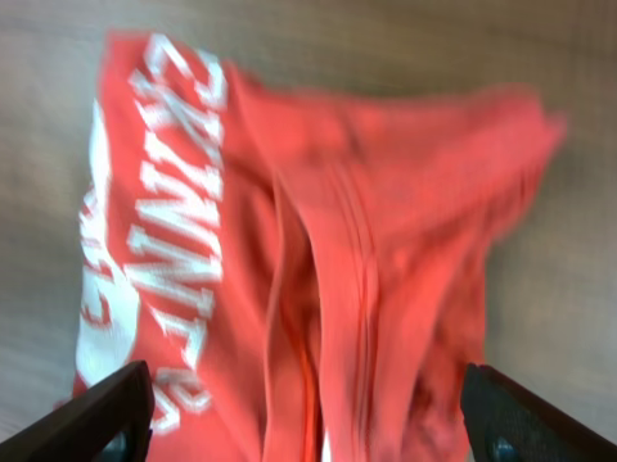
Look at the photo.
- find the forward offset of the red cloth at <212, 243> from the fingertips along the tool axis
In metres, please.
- Roughly 0.103m.
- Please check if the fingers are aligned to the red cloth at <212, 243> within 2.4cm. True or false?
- false
